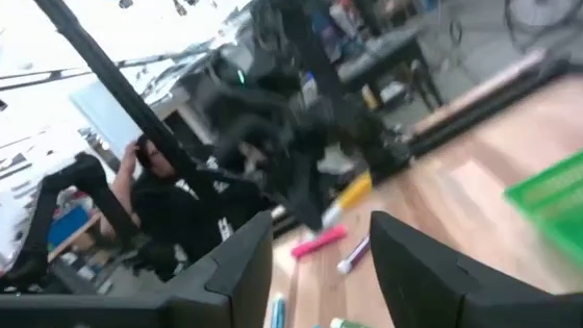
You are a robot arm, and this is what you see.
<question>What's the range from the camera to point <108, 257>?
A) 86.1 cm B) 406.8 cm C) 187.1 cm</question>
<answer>B</answer>
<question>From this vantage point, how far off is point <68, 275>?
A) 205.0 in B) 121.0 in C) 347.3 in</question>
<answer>B</answer>
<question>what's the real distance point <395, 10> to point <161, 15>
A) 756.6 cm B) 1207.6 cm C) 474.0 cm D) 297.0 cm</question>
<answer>D</answer>
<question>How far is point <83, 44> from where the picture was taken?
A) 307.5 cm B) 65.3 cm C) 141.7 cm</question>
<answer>B</answer>
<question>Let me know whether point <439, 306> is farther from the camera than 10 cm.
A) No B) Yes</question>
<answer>A</answer>
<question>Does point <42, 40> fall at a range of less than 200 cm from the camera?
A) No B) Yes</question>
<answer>A</answer>
